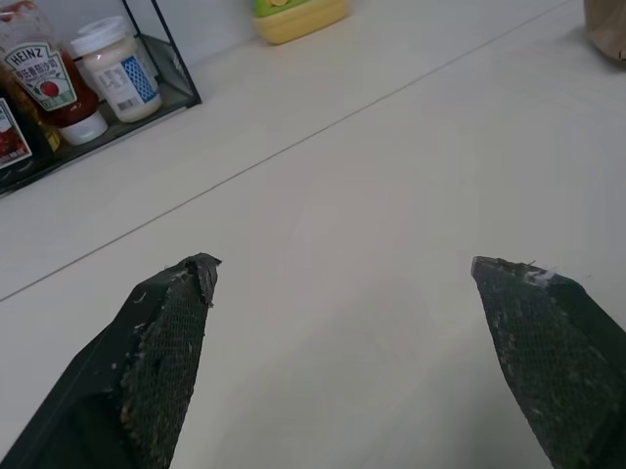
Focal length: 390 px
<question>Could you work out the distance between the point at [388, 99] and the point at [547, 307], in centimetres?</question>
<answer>Somewhere around 28.6 centimeters.</answer>
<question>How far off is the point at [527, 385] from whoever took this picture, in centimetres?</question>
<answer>Depth: 7.7 centimeters.</answer>
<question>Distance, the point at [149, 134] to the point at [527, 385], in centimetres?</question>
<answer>Looks like 43.6 centimeters.</answer>
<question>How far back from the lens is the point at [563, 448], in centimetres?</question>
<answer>Approximately 6.7 centimeters.</answer>
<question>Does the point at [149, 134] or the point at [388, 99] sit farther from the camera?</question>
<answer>The farther one is the point at [149, 134].</answer>
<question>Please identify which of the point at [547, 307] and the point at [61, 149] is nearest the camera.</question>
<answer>That's the point at [547, 307].</answer>
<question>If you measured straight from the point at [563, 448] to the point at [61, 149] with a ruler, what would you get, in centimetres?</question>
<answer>Roughly 52.5 centimeters in a straight line.</answer>
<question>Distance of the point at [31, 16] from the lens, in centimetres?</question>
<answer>Estimated at 40.0 centimeters.</answer>
